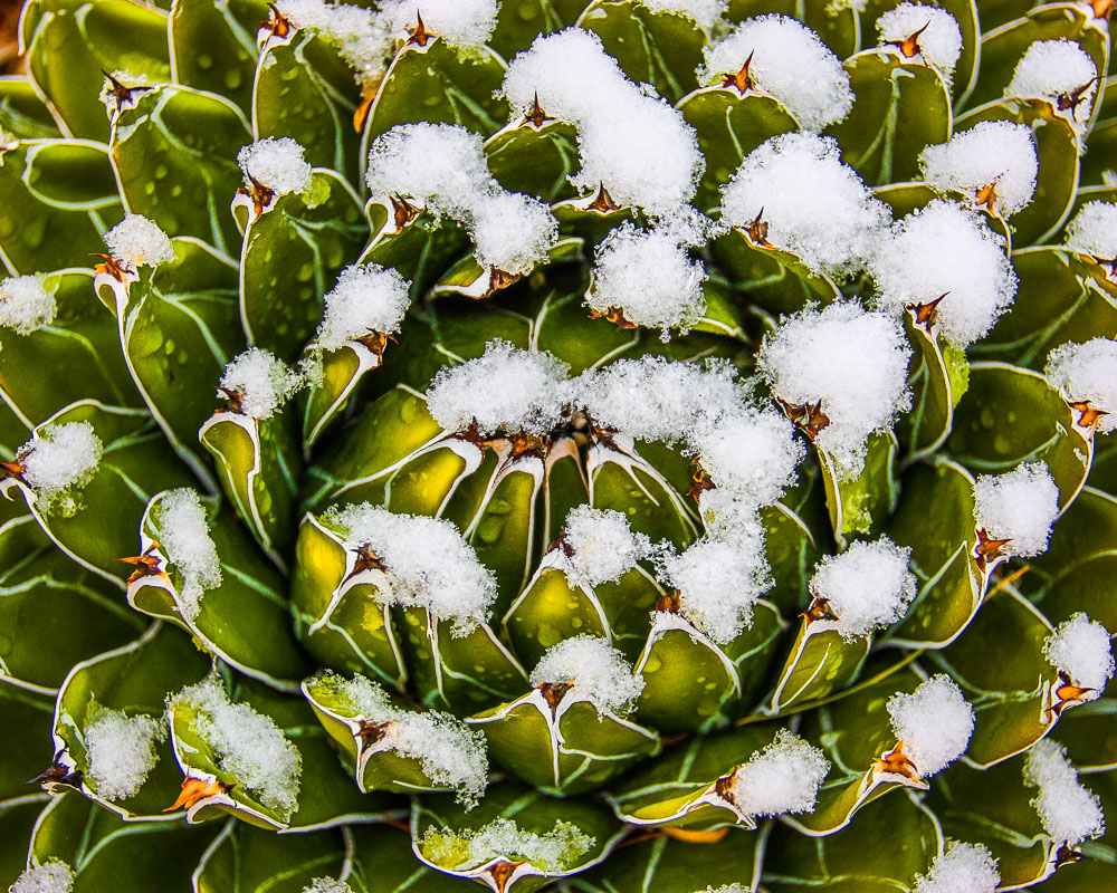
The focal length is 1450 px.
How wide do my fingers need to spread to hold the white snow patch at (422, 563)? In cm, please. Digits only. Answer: 2.4
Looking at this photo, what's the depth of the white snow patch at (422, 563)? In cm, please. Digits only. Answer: 35.4
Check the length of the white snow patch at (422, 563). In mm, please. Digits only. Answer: 46
